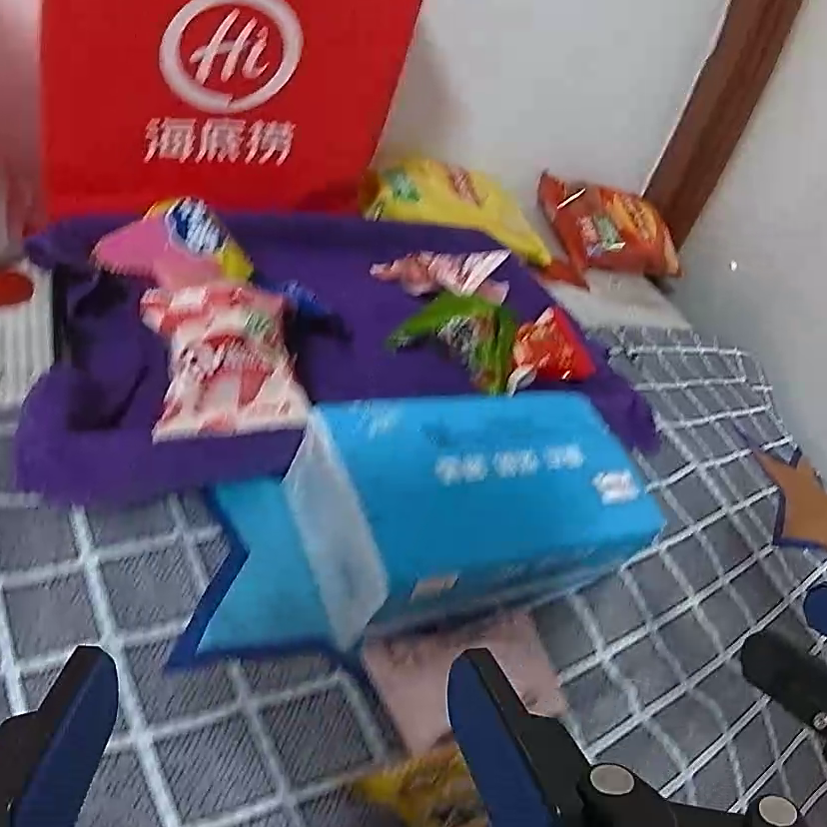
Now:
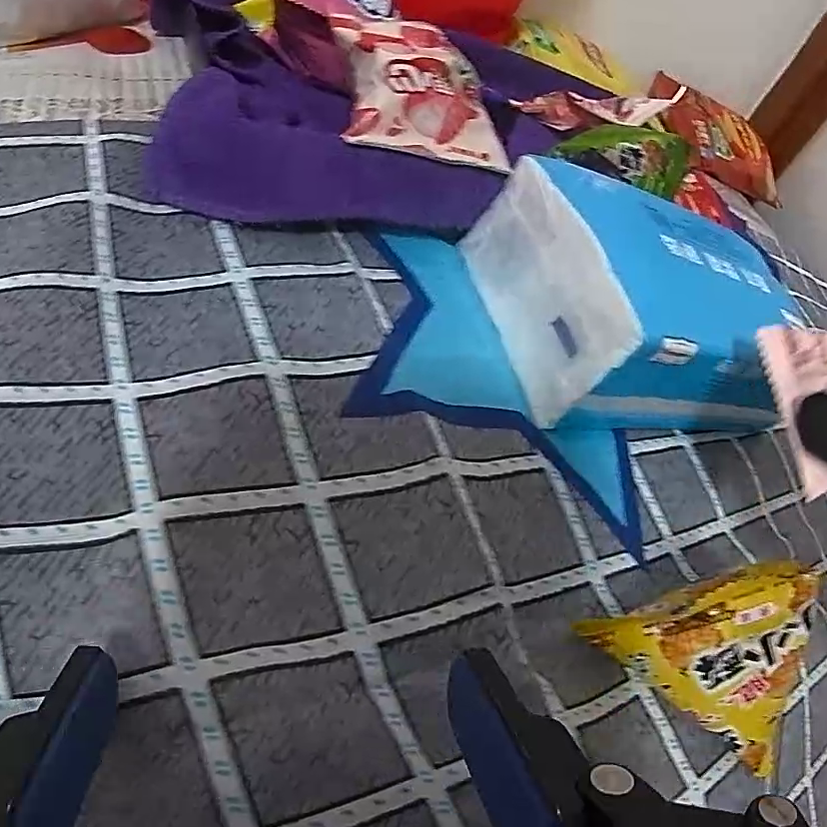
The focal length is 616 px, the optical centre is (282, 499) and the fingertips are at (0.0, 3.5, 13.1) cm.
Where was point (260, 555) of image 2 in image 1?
[105, 786]
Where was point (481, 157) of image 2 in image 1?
[282, 410]
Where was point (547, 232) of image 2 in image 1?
[330, 486]
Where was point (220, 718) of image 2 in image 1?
out of view
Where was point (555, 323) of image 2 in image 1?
[341, 566]
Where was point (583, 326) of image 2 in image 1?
[355, 574]
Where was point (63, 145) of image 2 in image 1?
out of view
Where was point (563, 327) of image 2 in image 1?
[345, 571]
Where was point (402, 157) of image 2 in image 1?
[198, 442]
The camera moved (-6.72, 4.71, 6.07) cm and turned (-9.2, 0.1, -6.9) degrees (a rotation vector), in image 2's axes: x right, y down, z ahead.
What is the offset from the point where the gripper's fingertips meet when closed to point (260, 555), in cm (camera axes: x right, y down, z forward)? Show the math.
Match in image 1: (105, 786)
Lens distortion: too large to triangulate
Estimated depth ≈ 14.5 cm
Right of the camera = (x - centre x) * depth / focal length = (260 - 282) * 14.5 / 616 = -0.5 cm
Down from the camera = (y - centre y) * depth / focal length = (555 - 499) * 14.5 / 616 = 1.3 cm
Offset = (right, down, depth) - fingertips = (-0.5, 1.3, 14.5) - (0.0, 3.5, 13.1) = (-0.5, -2.2, 1.4) cm
If I closed now, would that point be between the fingertips? no
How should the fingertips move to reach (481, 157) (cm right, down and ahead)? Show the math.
Match in image 1: (282, 410)
Lens distortion: too large to triangulate
Estimated depth ≈ 19.3 cm
Right of the camera ≈ 7.4 cm
Down from the camera ≈ -12.6 cm
Offset = (right, down, depth) - fingertips = (7.4, -12.6, 19.3) - (0.0, 3.5, 13.1) = (7.4, -16.1, 6.2) cm
If I closed now, would that point be between the fingertips? no
